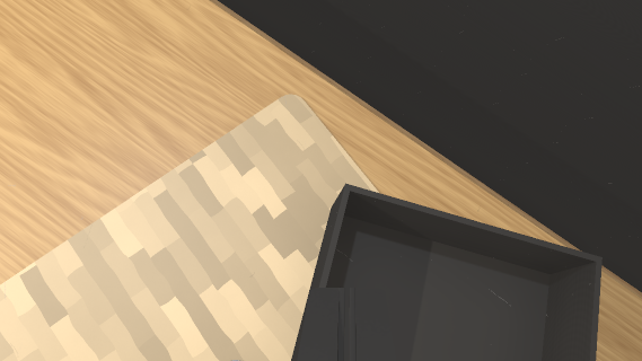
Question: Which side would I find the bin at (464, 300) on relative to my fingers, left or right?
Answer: I'd say right.

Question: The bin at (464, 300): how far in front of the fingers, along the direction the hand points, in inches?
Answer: Roughly 7.9 in ahead of the tips.

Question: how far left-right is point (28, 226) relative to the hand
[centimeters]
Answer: Looks like 20.4 cm to the left.

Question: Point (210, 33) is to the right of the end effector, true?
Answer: no

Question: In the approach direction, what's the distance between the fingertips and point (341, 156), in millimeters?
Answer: Point (341, 156): 268 mm.

